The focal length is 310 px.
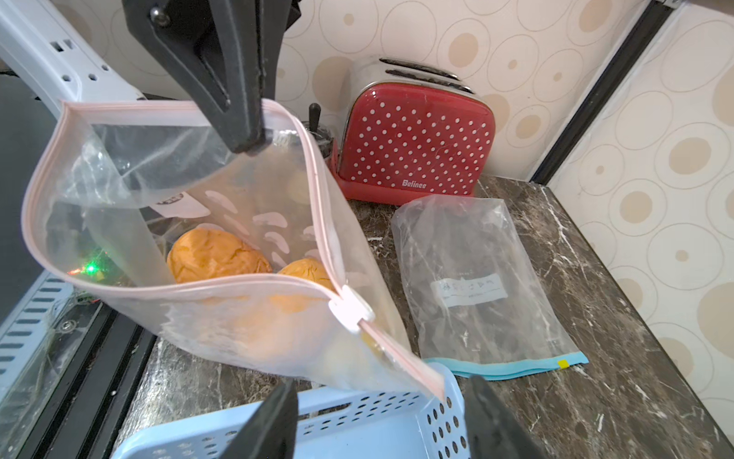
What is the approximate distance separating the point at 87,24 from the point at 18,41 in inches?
13.89

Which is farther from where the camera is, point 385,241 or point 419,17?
point 419,17

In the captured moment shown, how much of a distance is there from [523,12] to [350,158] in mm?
411

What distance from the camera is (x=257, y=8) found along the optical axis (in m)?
0.13

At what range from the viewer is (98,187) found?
0.484ft

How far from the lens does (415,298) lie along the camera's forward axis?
0.42 m

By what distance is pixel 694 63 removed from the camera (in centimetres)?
49.3

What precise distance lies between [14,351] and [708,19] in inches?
39.38

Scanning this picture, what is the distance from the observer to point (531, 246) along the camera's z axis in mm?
574

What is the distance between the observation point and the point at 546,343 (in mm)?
433

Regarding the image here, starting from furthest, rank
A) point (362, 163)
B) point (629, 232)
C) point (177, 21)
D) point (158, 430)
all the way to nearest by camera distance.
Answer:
1. point (629, 232)
2. point (362, 163)
3. point (158, 430)
4. point (177, 21)

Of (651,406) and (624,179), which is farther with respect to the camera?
(624,179)

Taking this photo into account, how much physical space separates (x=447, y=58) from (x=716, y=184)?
18.82 inches

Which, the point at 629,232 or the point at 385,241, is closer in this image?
the point at 385,241

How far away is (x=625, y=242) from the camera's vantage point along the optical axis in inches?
23.07

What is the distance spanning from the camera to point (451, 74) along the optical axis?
0.55m

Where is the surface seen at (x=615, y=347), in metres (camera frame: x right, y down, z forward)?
(0.379, 0.167, 0.460)

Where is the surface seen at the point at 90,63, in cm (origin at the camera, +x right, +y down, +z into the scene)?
(-25.8, -14.5, 29.4)

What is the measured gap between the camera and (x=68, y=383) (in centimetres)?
29.0

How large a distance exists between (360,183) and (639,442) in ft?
1.59

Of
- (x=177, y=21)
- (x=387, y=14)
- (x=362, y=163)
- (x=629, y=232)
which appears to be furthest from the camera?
(x=629, y=232)

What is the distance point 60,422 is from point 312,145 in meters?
0.34

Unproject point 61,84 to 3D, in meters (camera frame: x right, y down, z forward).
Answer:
(-0.262, -0.116, 0.271)
